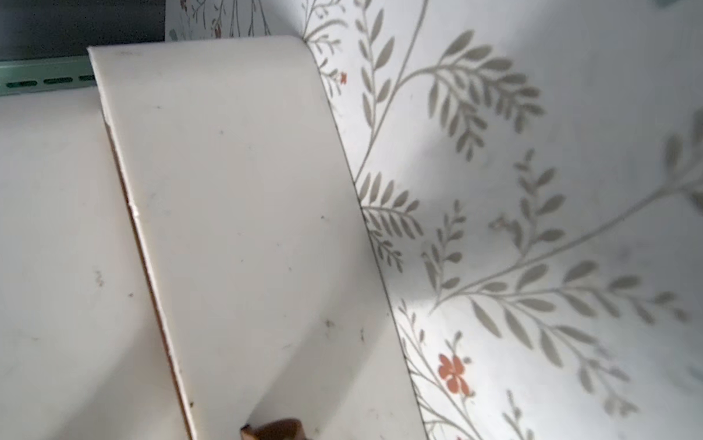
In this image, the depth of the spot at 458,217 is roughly eleven centimetres.
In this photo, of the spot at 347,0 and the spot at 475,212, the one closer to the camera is the spot at 475,212.
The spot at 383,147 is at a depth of thirteen centimetres.
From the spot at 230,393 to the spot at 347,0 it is twelve centimetres.
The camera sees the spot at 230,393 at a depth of eleven centimetres.
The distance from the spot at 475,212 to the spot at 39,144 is thirteen centimetres.
